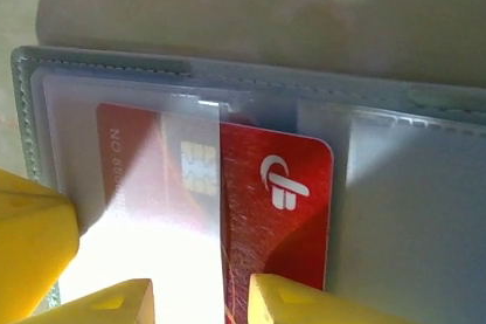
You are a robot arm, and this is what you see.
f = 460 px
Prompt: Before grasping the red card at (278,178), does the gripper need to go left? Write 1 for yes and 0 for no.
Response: 0

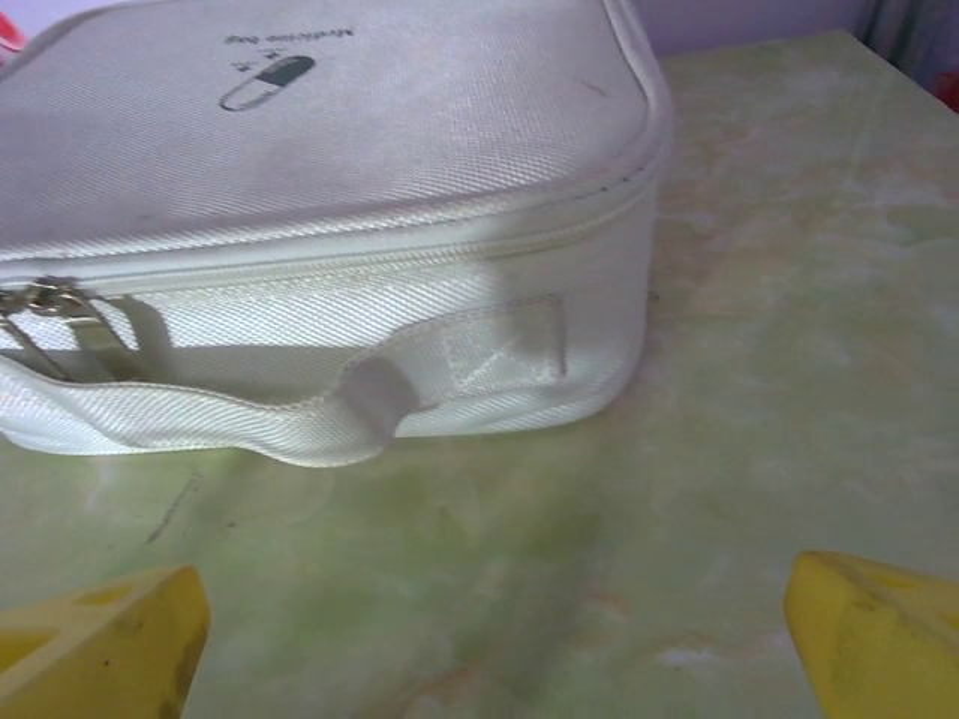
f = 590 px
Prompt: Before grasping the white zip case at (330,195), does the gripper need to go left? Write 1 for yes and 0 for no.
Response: 1

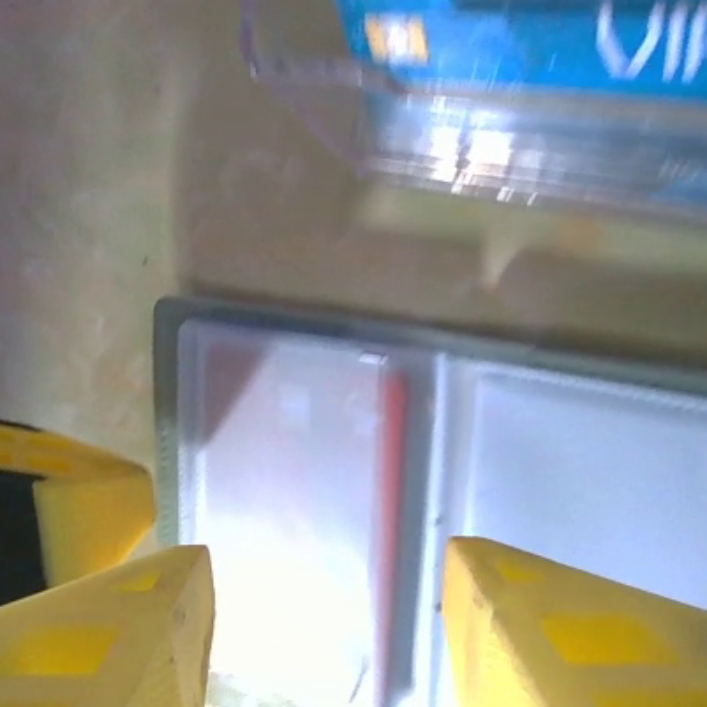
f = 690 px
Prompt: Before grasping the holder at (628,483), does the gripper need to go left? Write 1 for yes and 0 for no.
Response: 0

